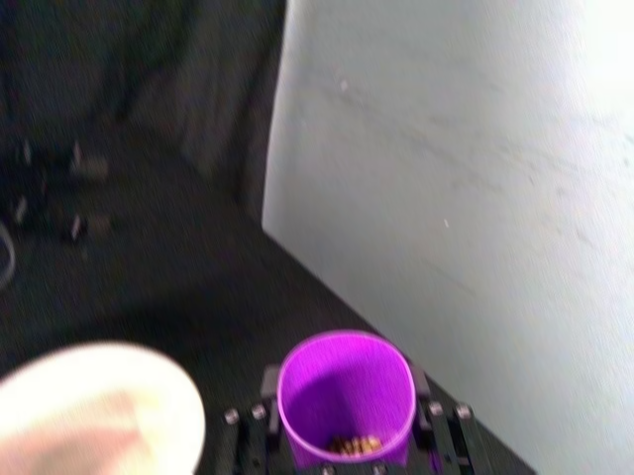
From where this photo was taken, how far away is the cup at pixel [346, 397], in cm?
17.0 centimeters
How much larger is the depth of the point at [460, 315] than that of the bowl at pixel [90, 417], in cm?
44.0 centimeters
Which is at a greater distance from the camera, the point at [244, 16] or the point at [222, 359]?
the point at [244, 16]
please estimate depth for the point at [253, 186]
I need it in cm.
91.2 centimeters
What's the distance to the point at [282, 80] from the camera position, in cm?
91.4 centimeters
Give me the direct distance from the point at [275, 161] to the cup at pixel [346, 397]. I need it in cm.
88.2 centimeters
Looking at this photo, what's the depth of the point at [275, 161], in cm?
100.2 centimeters
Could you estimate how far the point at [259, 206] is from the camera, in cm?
94.3 centimeters
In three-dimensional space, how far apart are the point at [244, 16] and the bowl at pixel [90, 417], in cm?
76.7 centimeters
